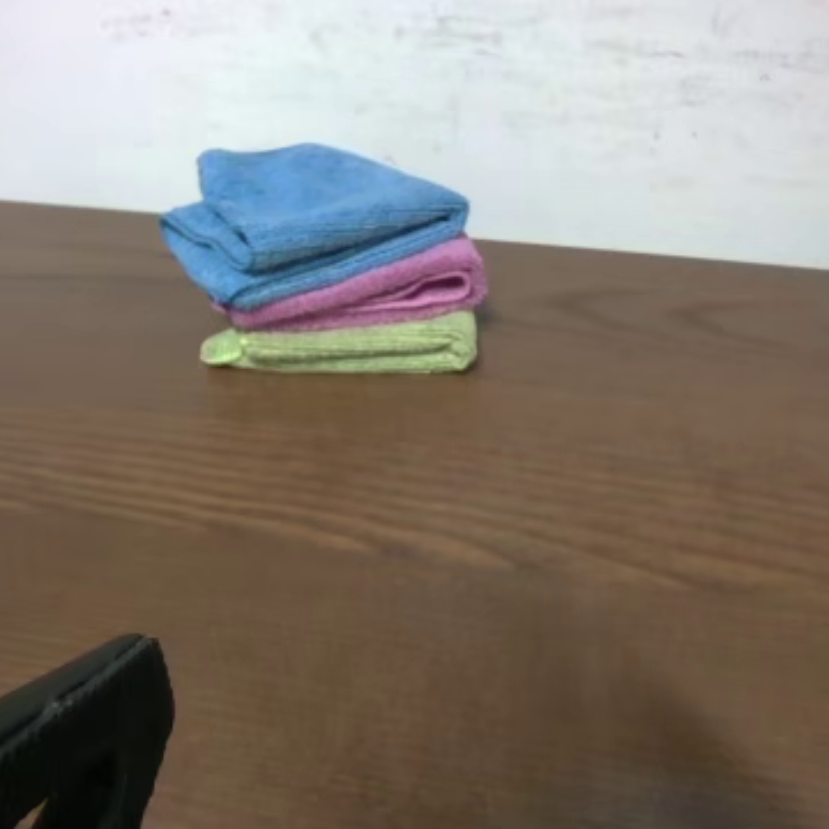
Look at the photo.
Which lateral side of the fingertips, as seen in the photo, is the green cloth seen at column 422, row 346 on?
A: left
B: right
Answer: A
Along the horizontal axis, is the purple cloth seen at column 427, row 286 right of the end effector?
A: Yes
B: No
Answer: B
